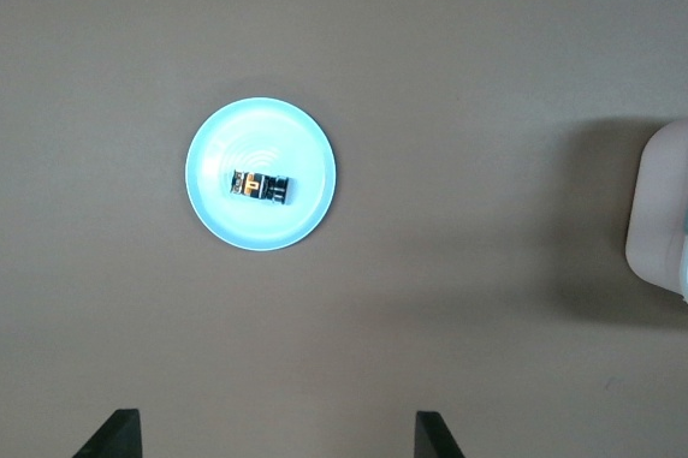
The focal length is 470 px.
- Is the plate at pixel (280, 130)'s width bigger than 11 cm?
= yes
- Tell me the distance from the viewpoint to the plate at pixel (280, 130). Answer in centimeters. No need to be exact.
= 57
